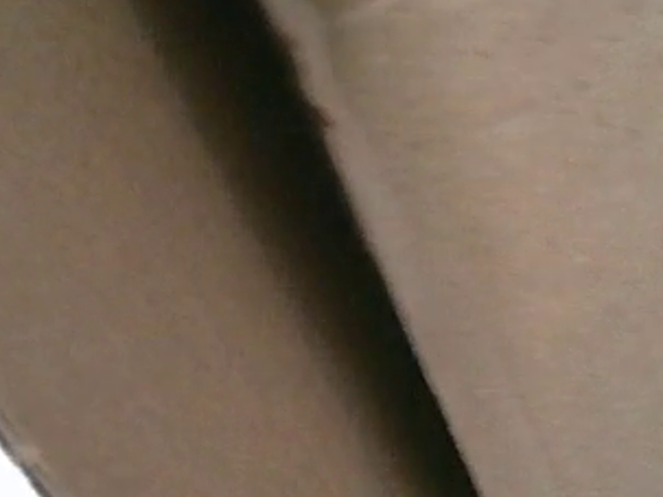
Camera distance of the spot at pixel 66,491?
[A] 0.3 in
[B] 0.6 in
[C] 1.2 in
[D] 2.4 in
[D] 2.4 in

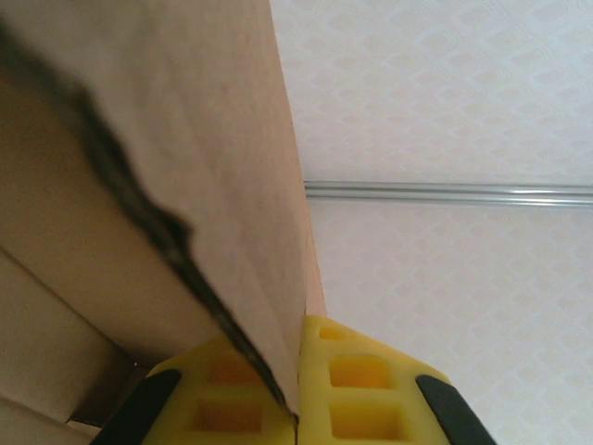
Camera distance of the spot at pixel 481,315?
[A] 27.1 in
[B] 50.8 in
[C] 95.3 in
[A] 27.1 in

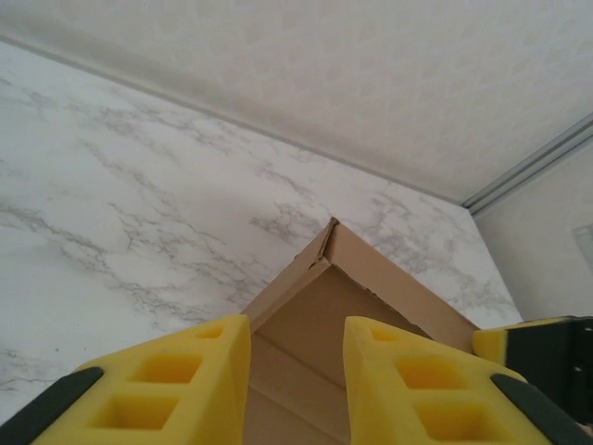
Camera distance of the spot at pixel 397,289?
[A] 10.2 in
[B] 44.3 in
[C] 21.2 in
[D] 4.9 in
[A] 10.2 in

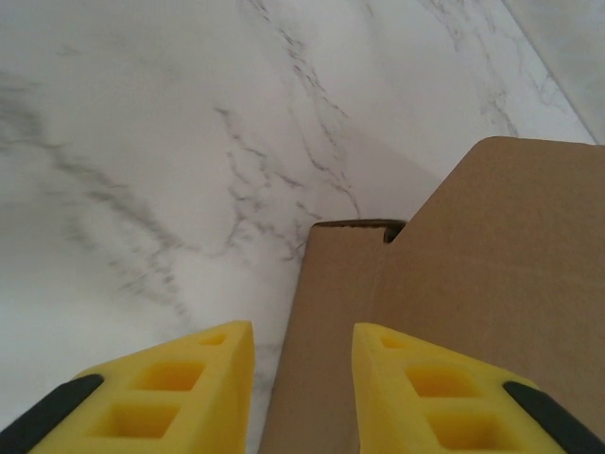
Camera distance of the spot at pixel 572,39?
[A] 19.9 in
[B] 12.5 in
[B] 12.5 in

